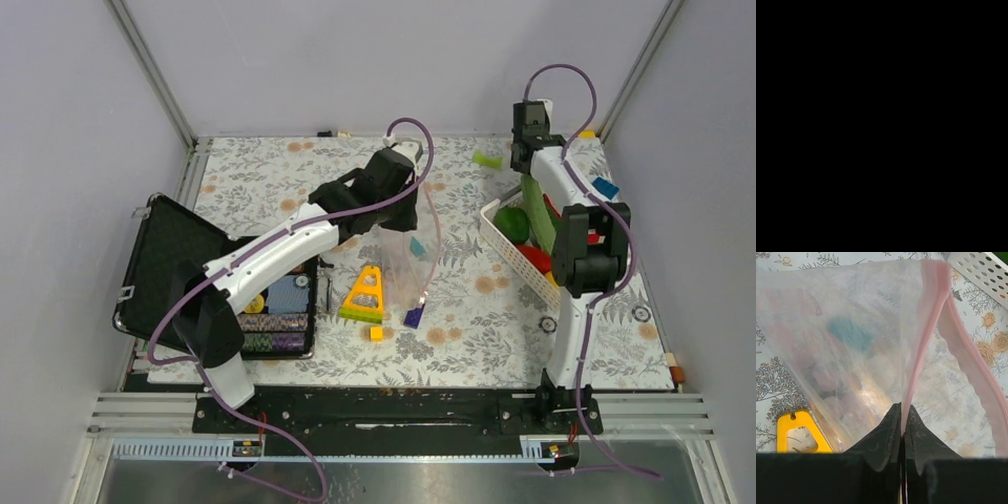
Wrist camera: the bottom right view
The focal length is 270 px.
The bag seen at [829, 317] is at a depth of 31.9cm.
Measured from the camera, pixel [782, 388] is 33.3cm away.
From the lens, pixel [954, 395] is about 37.2cm away.
The nearer to the camera, of pixel [846, 303] and pixel [893, 427], is pixel [893, 427].
The depth of pixel [977, 338] is 37.5cm.
Relative to the camera, pixel [758, 252] sits at a depth of 31.9cm.
Relative to the camera, pixel [968, 497] sits at a depth of 3.0cm.
